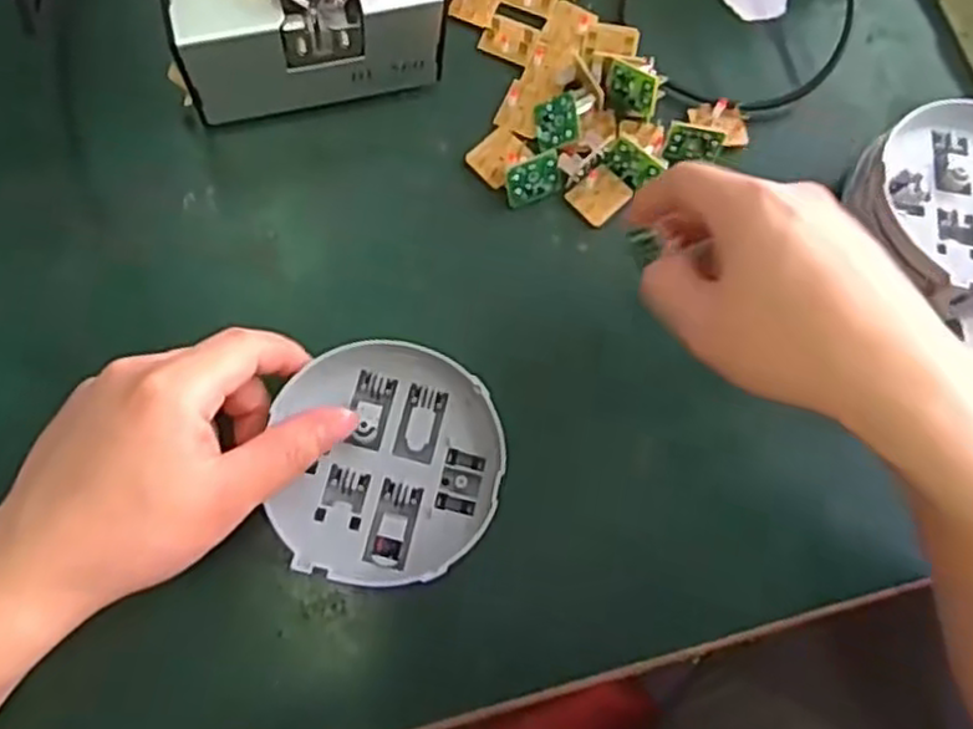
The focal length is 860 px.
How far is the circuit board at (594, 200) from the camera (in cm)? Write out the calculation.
Edge pixels: (579, 215), (618, 176)
Actual size ~ 2.9 cm
Apparent size = sqrt((618 - 579)**2 + (215 - 176)**2) = 55 px
Distance from the camera = focal length * actual size / apparent size = 860 * 2.9 / 55 = 45.3 cm
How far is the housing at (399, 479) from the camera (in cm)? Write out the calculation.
Edge pixels: (384, 340), (384, 588)
Actual size ~ 11.0 cm
Apparent size = 588 - 340 = 248 px
Distance from the camera = focal length * actual size / apparent size = 860 * 11.0 / 248 = 38.1 cm
